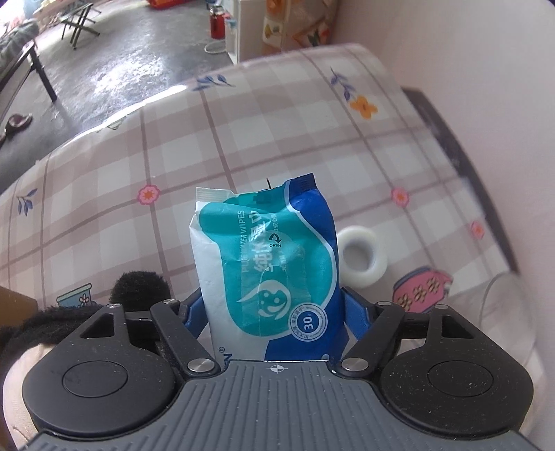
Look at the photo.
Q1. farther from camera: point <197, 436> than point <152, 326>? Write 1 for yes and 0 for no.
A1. 0

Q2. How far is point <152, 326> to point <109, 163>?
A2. Approximately 20.7 cm.

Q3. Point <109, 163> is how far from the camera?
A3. Approximately 21.4 cm.

